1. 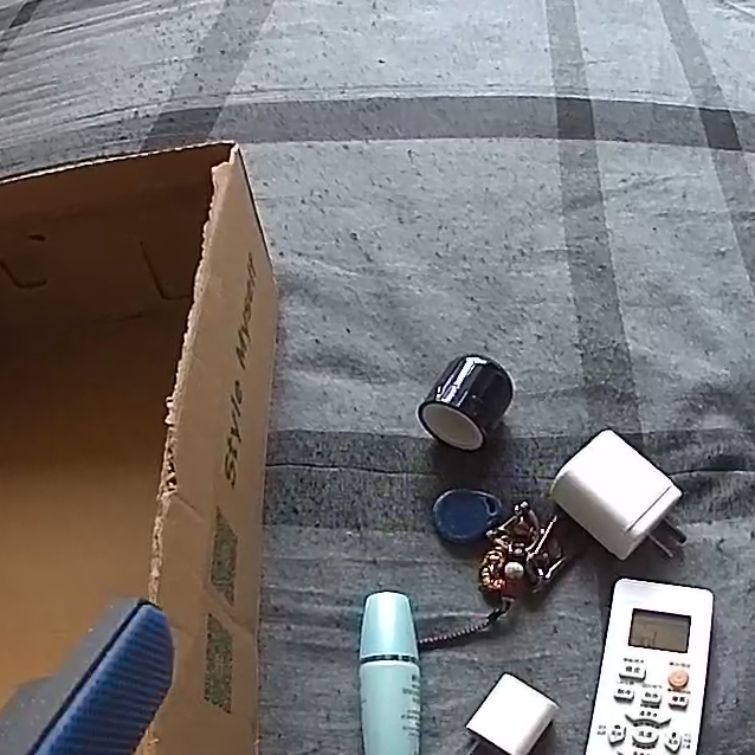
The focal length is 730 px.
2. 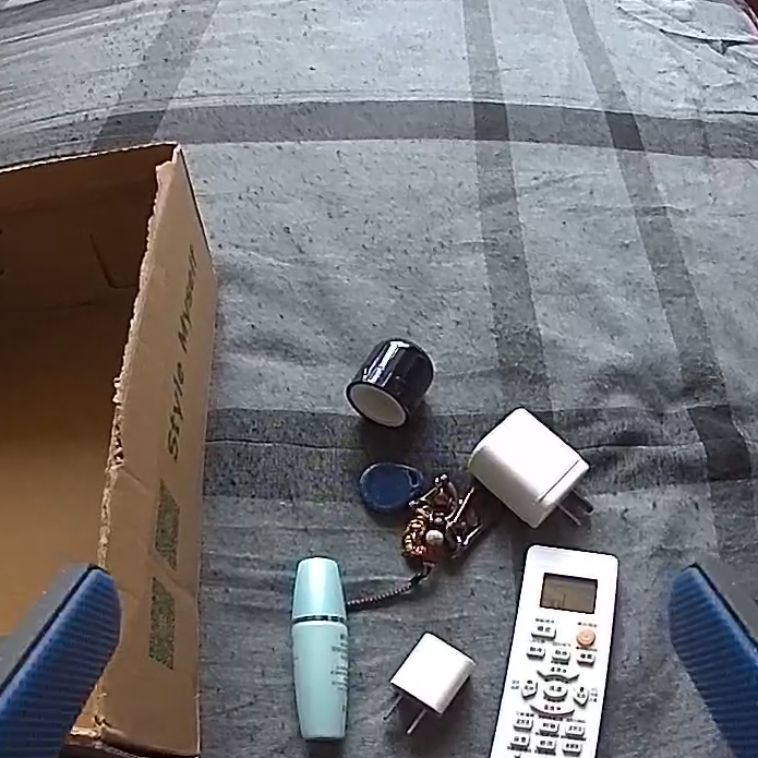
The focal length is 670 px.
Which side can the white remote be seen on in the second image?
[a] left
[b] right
[b] right
